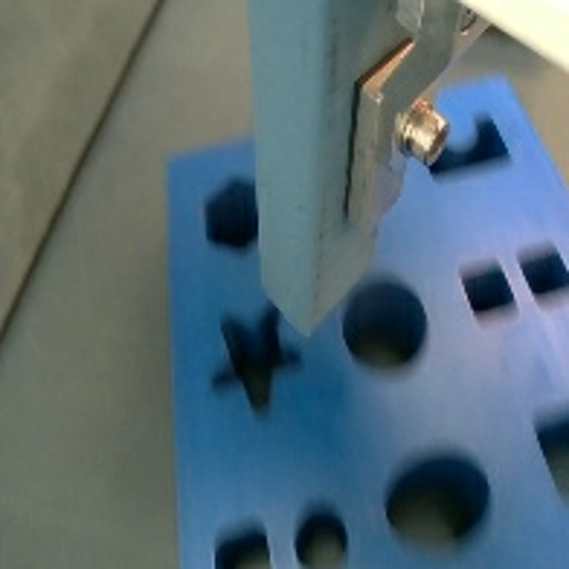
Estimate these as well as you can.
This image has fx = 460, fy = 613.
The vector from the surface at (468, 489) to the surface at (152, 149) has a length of 29.2 cm.
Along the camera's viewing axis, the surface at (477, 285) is 24.5 cm out.
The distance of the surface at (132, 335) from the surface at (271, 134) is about 19.8 cm.
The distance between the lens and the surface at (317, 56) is 10.6 cm.
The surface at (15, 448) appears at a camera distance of 27.6 cm.
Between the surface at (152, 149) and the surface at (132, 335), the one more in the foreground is the surface at (132, 335).
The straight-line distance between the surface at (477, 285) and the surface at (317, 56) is 17.5 cm.
